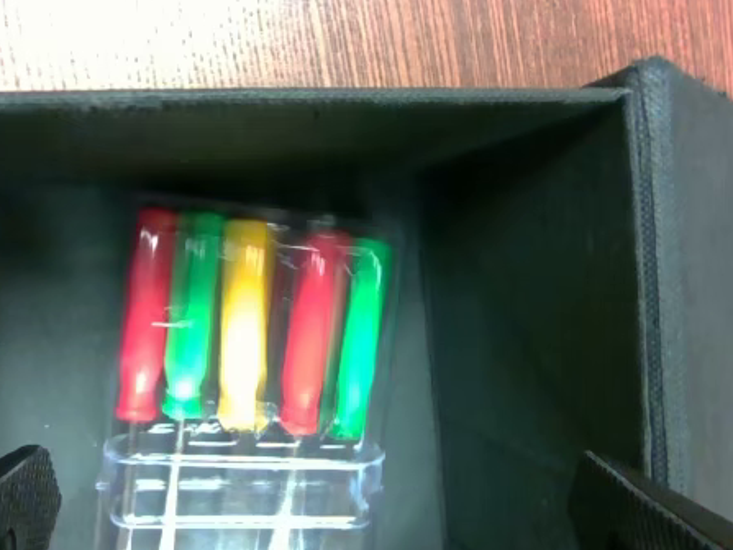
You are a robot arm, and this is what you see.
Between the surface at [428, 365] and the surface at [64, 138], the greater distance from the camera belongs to the surface at [428, 365].
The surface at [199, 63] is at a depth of 14.6cm.
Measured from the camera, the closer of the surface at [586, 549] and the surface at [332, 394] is the surface at [586, 549].
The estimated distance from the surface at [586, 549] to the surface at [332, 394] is 7.2cm.
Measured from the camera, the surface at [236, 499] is 14.5cm away.
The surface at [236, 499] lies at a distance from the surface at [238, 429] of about 2.2cm.
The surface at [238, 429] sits 14.0cm from the camera.
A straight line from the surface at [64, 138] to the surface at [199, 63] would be 7.5cm long.
